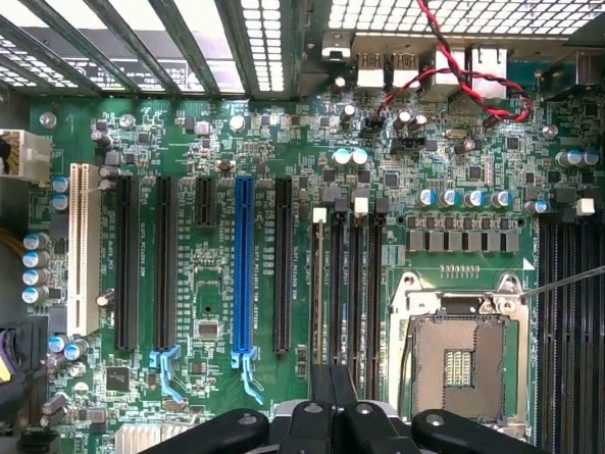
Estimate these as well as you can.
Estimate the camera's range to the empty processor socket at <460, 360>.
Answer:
Roughly 21.8 centimeters.
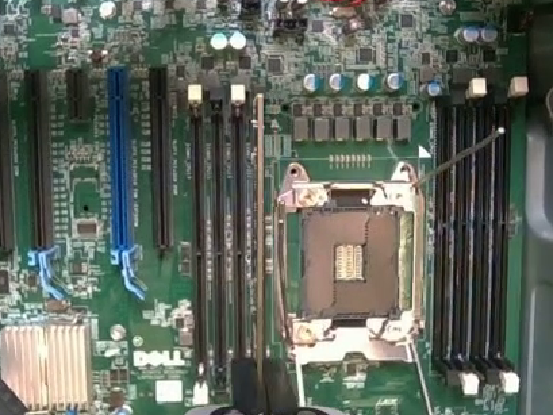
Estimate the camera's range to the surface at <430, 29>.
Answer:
Roughly 27.4 centimeters.
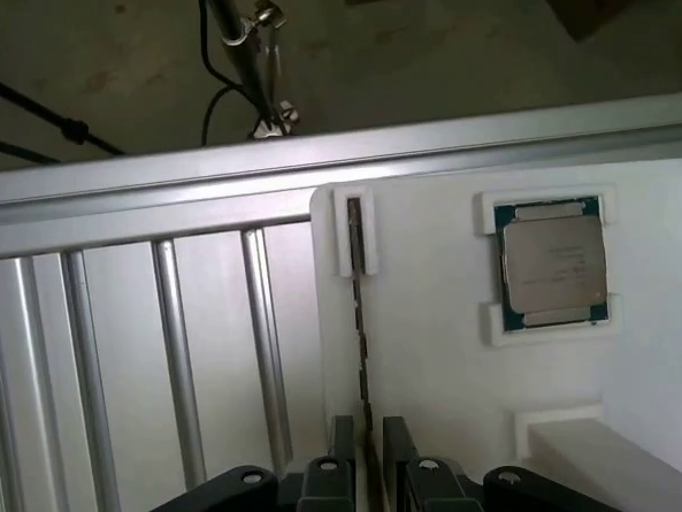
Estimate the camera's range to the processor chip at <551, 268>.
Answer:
Roughly 18.6 centimeters.
